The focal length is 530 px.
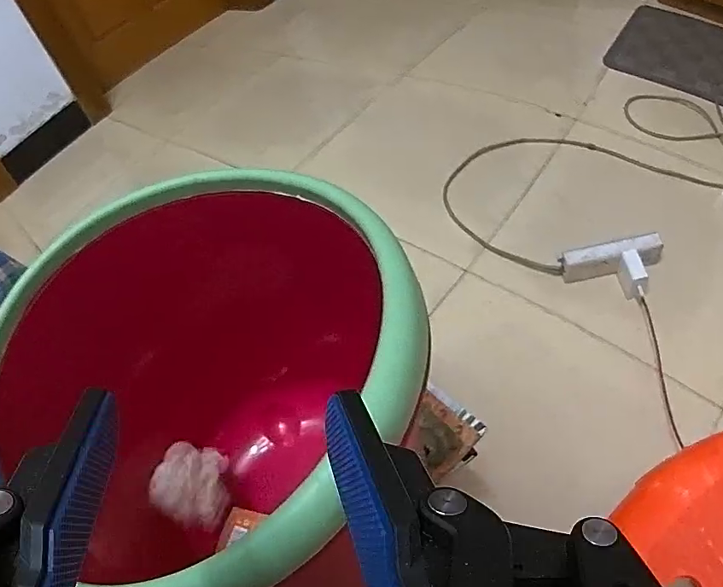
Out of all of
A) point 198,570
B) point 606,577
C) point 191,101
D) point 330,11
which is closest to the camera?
point 606,577

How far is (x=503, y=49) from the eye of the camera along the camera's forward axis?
133.5 cm

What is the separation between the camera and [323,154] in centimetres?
120.9

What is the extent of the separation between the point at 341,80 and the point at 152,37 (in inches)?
40.69

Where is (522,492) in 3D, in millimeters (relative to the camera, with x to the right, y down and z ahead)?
(225, 259, 645)

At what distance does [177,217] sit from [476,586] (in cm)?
28.7

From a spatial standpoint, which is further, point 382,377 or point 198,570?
point 382,377

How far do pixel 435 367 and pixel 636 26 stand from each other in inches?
48.17

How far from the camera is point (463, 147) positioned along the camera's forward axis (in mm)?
1107

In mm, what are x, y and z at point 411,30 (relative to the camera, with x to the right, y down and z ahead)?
(197, -817, 1525)

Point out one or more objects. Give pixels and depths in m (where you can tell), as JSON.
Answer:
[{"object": "small orange wrapper", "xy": [239, 526]}, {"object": "crumpled white paper", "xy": [192, 484]}, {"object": "power strip", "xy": [610, 256], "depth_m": 0.791}, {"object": "basin", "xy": [410, 320], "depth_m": 0.193}]

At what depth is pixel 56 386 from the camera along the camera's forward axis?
0.291 m

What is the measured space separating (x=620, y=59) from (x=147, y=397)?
137.7 centimetres

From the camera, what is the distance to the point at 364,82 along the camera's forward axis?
137.5cm

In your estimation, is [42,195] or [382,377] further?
[42,195]

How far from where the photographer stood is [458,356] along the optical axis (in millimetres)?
799

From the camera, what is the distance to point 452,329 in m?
0.834

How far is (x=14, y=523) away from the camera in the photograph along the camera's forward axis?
0.207 feet
